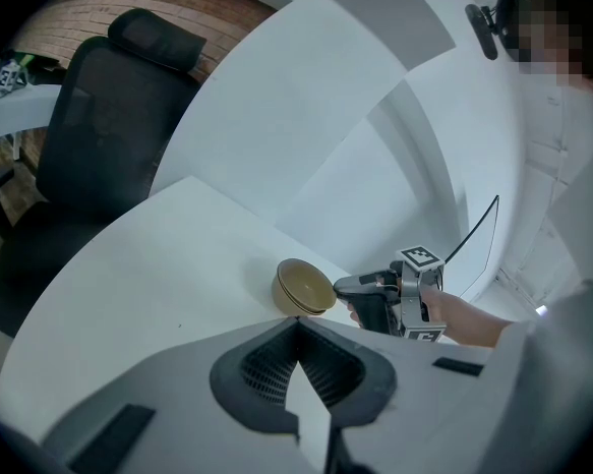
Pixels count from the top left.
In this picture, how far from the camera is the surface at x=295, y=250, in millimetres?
approx. 489 mm

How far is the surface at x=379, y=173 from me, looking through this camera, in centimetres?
approx. 64.8 cm

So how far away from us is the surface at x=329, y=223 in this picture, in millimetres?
approx. 750 mm

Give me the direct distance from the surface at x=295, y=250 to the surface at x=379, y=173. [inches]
approx. 21.6 in

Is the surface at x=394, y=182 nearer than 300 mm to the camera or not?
no

